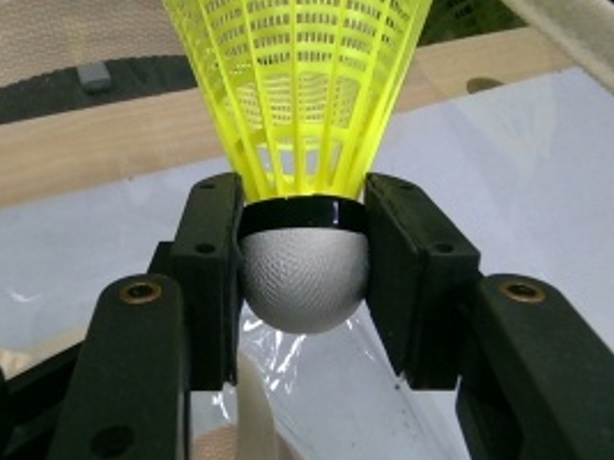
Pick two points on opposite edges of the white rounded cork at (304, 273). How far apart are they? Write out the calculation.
Physical size ≈ 2.1 cm
Edges: (302, 227), (307, 333)
Size in the image = √((307 − 302)² + (333 − 227)²) = 106 px
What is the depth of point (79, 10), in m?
0.157
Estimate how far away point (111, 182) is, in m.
0.317
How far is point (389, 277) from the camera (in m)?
0.088
